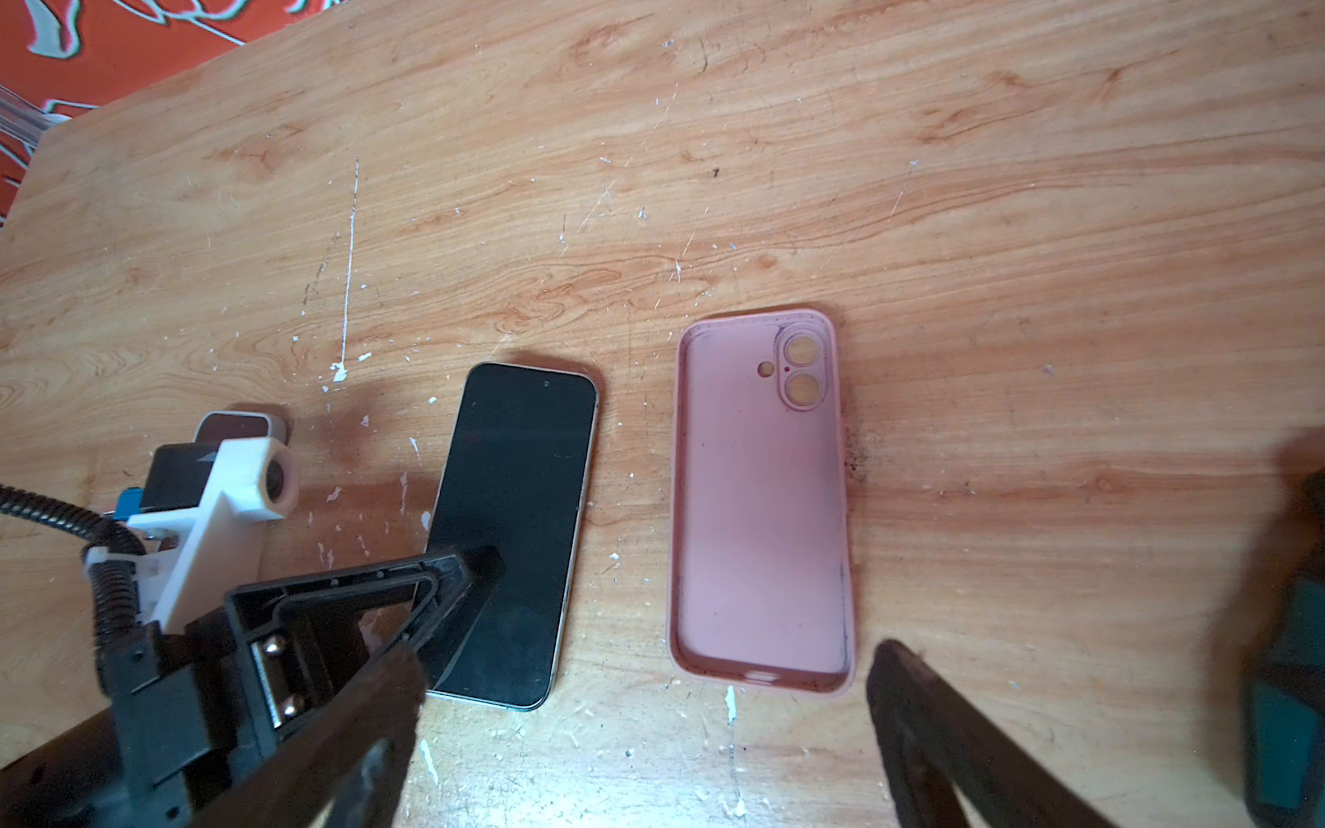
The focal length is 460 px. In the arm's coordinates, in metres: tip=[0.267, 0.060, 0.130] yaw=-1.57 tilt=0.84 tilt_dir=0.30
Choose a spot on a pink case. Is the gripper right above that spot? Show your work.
Pink case: at (761, 619)
Spot straight below the gripper: (728, 614)
Error right in the picture ≈ 0.014 m
Error up in the picture ≈ -0.002 m
Picture right, in the arm's axes = (cos(yaw), sin(yaw)) = (cos(-1.57), sin(-1.57)) = (0.001, -1.000)
Picture up, in the arm's axes = (-sin(yaw), cos(yaw)) = (1.000, 0.001)
Move = error right × picture right + error up × picture up = 0.014 × (0.001, -1.000) + (-0.002) × (1.000, 0.001) = (-0.002, -0.014) m
New position = tip + move = (0.267, 0.060) + (-0.002, -0.014) = (0.265, 0.046) m
Length of the move = √((-0.002)² + (-0.014)²) = 0.014 m
Lined up (within 0.02 m)? 0.014 < 0.02, so yes
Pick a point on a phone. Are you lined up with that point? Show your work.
Phone: at (522, 441)
Spot straight below the gripper: (728, 614)
Error right in the picture ≈ -0.102 m
Error up in the picture ≈ 0.077 m
Picture right, in the arm's axes = (cos(yaw), sin(yaw)) = (cos(-1.57), sin(-1.57)) = (0.001, -1.000)
Picture up, in the arm's axes = (-sin(yaw), cos(yaw)) = (1.000, 0.001)
Move = error right × picture right + error up × picture up = -0.102 × (0.001, -1.000) + 0.077 × (1.000, 0.001) = (0.077, 0.102) m
New position = tip + move = (0.267, 0.060) + (0.077, 0.102) = (0.344, 0.162) m
Length of the move = √(0.077² + 0.102²) = 0.128 m
Lined up (within 0.02 m)? 0.128 ≥ 0.02, so no
